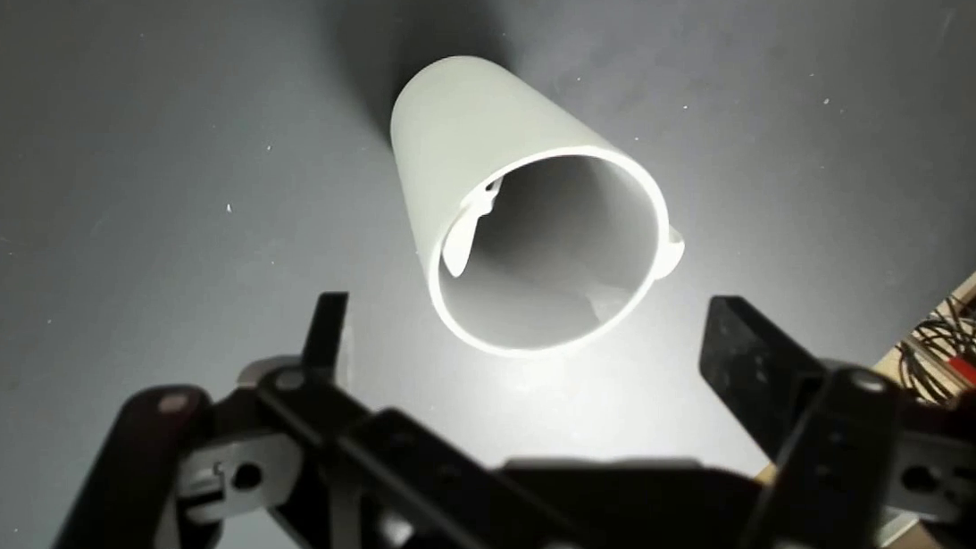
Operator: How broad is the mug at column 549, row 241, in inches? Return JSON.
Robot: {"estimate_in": 2.9}
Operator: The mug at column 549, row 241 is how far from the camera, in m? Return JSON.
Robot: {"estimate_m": 0.283}
